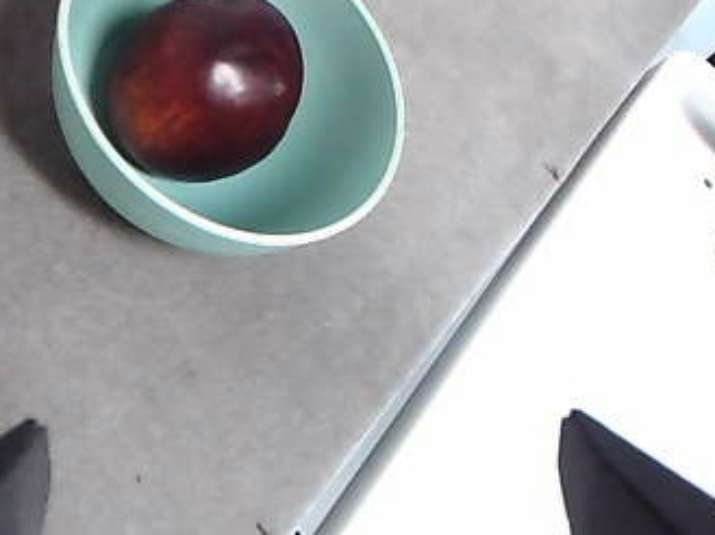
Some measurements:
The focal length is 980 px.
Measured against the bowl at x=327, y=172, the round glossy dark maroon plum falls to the left in the image.
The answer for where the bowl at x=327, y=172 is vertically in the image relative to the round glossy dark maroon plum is down.
